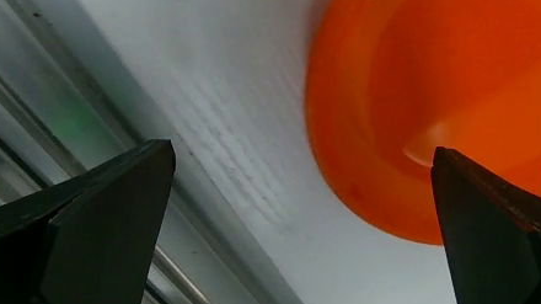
Prompt: How far forward of the tool tip is the orange plate seen at 521,28, along the tool axis in centimeters? Answer in JSON.
Response: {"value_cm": 4.9}

Prompt: Does the orange plate seen at 521,28 appear on the left or right relative to the tool tip? Answer in JSON.
Response: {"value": "right"}

